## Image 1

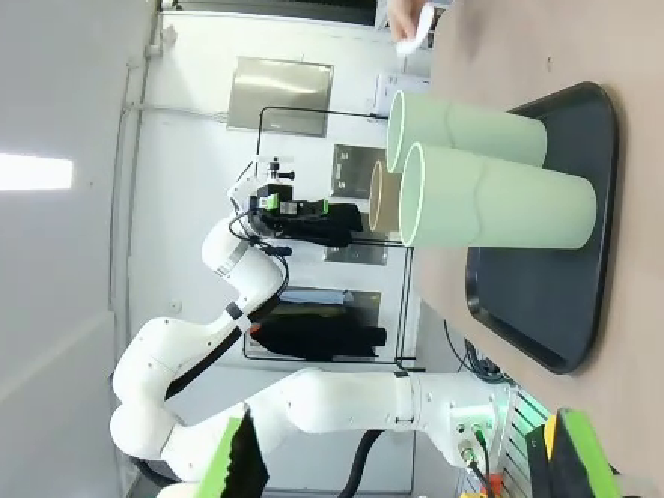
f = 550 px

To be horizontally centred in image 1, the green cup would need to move left.
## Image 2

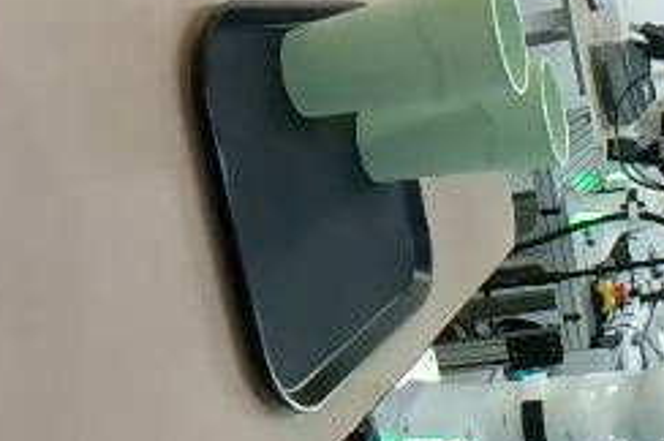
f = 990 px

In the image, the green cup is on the right.
